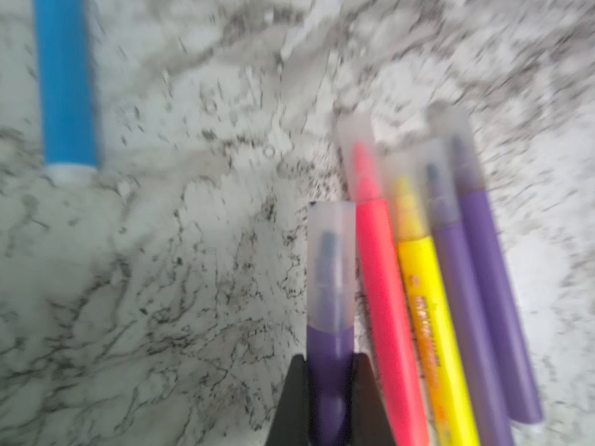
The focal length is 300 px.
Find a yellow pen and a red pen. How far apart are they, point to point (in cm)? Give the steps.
Yellow pen: pixel (418, 258), depth ≈ 12.4 cm
Red pen: pixel (376, 249), depth ≈ 12.3 cm
Gap across the image ≈ 1.8 cm
Depth gap = 12.4 - 12.3 = 0.1 cm
Straight-line distance = √(gap across the image² + depth gap²) = √(1.8² + 0.1²) = 1.8 cm
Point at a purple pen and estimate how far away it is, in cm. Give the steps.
Pixel: (338, 368)
Edges: (307, 331), (353, 332)
Size in pixels = √((353 - 307)² + (332 - 331)²) = 46 px
Real size ≈ 1.2 cm
Depth = focal length × real size / size in pixels = 300 × 1.2 / 46 = 7.8 cm
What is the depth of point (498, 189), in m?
0.14
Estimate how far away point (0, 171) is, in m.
0.12
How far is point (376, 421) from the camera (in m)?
0.06
